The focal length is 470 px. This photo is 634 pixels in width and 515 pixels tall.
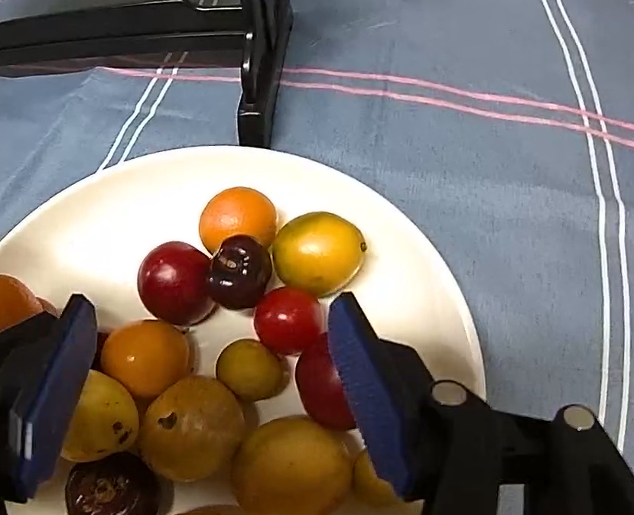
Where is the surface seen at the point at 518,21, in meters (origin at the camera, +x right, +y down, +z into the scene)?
(0.163, -0.168, 0.303)

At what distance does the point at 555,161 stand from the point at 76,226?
0.275m

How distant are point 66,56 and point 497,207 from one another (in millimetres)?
330

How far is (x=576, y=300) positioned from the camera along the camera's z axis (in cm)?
21.0

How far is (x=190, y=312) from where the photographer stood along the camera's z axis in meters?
0.204

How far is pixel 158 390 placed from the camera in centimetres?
18.4

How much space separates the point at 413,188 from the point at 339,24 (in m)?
0.159

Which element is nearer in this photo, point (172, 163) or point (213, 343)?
point (213, 343)

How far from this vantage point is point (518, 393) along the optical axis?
19.5cm

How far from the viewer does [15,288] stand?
0.167 meters

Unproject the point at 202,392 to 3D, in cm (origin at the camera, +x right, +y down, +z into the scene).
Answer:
(-4.2, 5.3, 17.3)

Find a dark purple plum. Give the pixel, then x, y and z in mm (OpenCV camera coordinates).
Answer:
(238,271), at (-32, 6, 192)

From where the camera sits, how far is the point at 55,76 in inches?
12.97

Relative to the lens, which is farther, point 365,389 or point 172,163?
point 172,163

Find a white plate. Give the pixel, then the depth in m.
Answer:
(402, 280), 0.210 m

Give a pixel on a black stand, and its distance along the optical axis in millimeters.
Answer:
[84, 37], 295 millimeters

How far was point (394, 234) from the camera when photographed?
0.214m

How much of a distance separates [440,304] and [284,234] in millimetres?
76

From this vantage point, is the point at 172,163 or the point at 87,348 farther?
the point at 172,163

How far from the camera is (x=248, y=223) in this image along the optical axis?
0.702 ft
